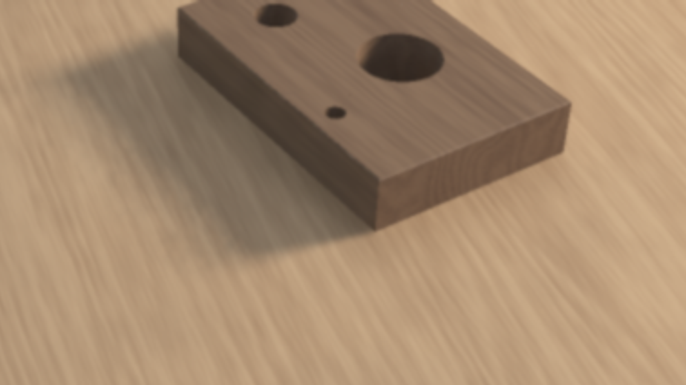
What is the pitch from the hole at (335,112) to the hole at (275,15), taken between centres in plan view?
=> Approximately 0.055 metres
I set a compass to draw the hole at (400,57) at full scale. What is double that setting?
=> Approximately 0.027 metres
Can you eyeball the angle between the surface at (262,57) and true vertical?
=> Approximately 90°
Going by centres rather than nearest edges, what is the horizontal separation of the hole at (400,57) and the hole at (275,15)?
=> Approximately 0.044 metres
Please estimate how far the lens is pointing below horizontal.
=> Approximately 38°
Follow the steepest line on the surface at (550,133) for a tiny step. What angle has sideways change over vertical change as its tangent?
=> Approximately 0°
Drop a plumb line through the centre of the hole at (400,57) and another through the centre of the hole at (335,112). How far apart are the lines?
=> Approximately 0.036 metres
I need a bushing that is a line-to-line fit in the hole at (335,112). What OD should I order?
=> Approximately 0.006 metres
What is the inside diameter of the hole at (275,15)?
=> Approximately 0.014 metres
